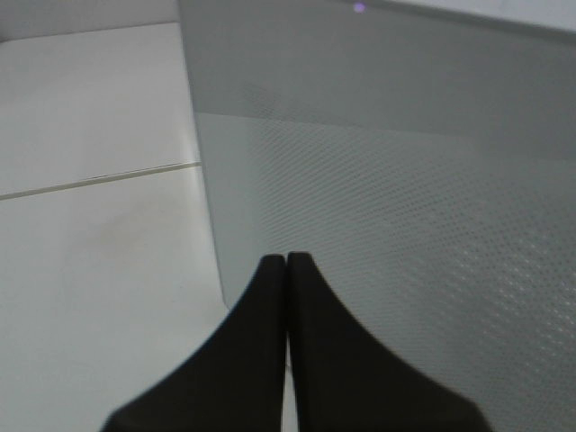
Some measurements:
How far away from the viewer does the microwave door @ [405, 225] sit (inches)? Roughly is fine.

6 in or so.

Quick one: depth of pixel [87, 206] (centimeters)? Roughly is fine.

Close to 47 cm.

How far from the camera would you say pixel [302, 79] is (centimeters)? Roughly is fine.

Its depth is about 17 cm.

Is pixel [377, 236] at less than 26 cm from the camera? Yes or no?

Yes.

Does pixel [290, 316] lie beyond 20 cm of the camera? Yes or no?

No.

